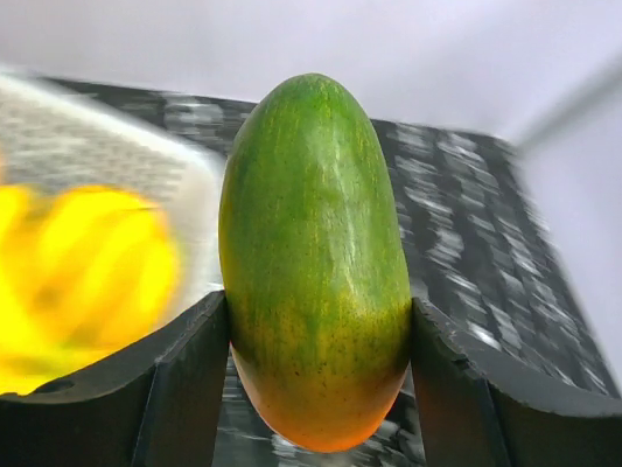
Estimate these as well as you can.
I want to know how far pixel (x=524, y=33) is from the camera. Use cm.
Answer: 61.0 centimeters
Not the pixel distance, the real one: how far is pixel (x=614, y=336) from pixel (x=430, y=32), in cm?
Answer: 58.3 centimeters
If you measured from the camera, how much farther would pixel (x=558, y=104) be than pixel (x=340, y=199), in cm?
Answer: 68.6 centimeters
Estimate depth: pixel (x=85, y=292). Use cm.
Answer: 30.9 centimeters
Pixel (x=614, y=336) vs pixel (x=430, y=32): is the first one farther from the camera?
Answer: yes
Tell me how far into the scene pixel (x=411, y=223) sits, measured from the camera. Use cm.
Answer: 62.8 centimeters
